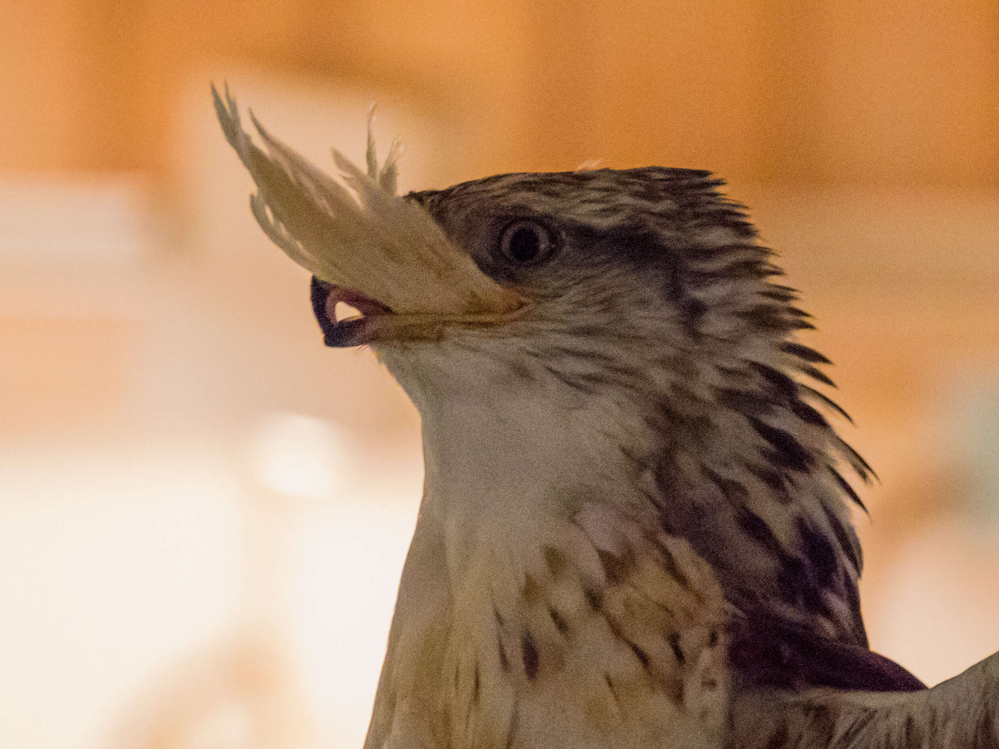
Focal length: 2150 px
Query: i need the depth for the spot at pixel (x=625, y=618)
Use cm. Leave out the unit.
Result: 49.5
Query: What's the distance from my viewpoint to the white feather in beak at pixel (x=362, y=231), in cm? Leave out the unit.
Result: 45.2
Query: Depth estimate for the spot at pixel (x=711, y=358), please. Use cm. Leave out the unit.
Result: 50.9
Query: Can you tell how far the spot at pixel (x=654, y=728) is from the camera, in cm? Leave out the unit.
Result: 48.8
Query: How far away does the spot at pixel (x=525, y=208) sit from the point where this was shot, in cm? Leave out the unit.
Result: 49.4
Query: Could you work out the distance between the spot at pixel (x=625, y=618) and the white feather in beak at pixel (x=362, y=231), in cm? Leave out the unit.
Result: 11.3
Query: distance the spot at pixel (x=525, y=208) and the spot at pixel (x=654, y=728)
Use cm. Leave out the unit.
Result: 12.2
